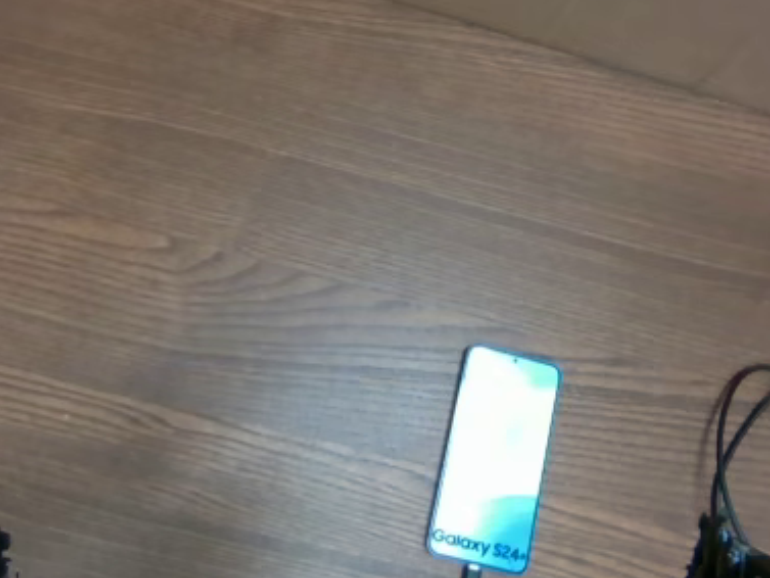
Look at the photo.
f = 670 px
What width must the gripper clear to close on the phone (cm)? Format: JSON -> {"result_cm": 7.5}
